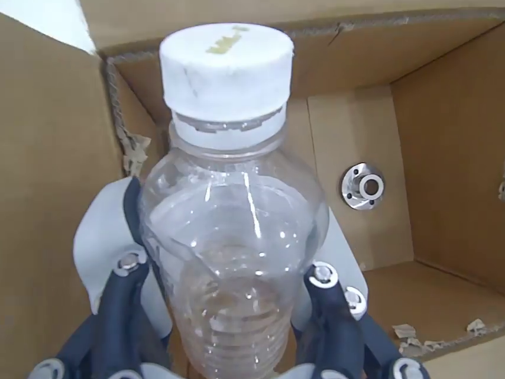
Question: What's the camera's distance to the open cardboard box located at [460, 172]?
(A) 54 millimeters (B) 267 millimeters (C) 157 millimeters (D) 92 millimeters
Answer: B

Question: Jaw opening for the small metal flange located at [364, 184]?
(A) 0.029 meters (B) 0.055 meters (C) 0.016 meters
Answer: B

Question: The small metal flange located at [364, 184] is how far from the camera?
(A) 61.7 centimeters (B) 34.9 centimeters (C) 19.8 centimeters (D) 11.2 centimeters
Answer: B

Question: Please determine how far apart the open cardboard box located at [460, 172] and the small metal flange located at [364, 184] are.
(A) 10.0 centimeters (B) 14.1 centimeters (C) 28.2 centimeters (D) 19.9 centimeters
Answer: A

